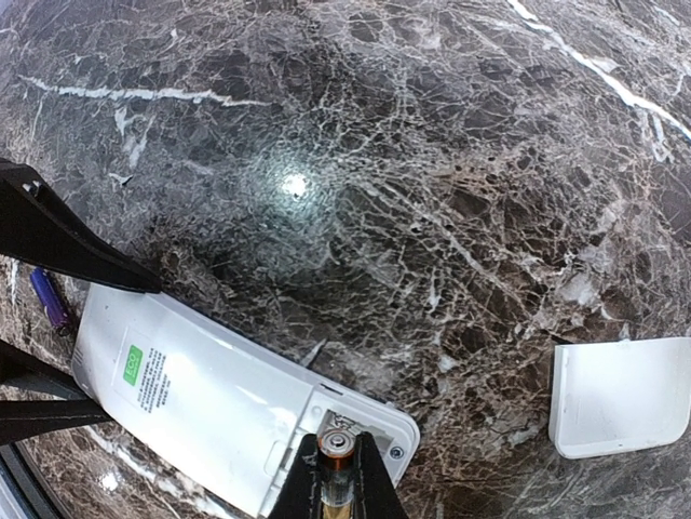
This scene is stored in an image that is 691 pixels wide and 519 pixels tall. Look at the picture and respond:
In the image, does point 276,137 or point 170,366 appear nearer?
point 170,366

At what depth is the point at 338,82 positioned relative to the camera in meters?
0.135

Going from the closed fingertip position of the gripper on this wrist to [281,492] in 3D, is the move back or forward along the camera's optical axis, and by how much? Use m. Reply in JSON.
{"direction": "back", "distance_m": 0.029}

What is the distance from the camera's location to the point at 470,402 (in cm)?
10.8

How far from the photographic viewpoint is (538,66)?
0.385 ft

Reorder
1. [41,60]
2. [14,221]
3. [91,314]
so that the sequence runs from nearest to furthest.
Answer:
[14,221]
[91,314]
[41,60]

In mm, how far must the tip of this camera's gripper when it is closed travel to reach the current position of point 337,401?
15

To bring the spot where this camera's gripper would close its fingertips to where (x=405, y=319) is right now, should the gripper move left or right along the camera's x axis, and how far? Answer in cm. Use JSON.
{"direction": "right", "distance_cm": 2.2}

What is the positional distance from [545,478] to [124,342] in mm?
158

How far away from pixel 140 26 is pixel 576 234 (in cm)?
25.1

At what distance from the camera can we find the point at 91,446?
5.53 inches

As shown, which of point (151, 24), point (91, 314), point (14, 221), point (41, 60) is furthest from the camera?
point (41, 60)

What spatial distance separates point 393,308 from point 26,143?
0.874 feet

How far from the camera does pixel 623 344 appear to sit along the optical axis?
0.096 metres

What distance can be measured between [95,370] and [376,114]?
148 millimetres

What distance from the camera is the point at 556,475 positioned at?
3.80 inches

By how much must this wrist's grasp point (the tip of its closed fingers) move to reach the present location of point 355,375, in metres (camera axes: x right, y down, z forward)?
(0.006, -0.014, 0.025)

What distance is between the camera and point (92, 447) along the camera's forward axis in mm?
140

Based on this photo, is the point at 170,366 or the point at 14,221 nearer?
the point at 14,221

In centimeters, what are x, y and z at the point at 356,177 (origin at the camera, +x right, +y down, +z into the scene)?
(0.8, -2.9, 12.8)

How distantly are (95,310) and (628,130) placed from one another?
22.2cm

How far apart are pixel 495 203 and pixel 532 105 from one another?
4.4cm

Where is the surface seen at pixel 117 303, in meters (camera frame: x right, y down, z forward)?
(-0.083, 0.016, 0.124)

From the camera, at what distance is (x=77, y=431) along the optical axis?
0.471 ft

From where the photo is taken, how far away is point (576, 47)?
0.114 m

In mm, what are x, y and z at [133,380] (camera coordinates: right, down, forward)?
(-74, 44, 118)

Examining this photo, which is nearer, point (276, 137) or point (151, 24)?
point (276, 137)
